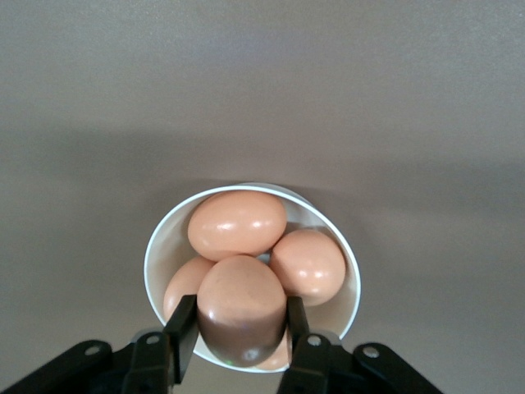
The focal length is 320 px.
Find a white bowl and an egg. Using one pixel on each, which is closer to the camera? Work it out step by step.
White bowl: at (168, 250), depth ≈ 19.6 cm
Egg: at (238, 222), depth ≈ 17.5 cm
Compare the depths: 17.5 < 19.6
Closer: egg
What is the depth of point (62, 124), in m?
0.205
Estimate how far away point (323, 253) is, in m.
0.176
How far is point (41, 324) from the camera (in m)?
0.268
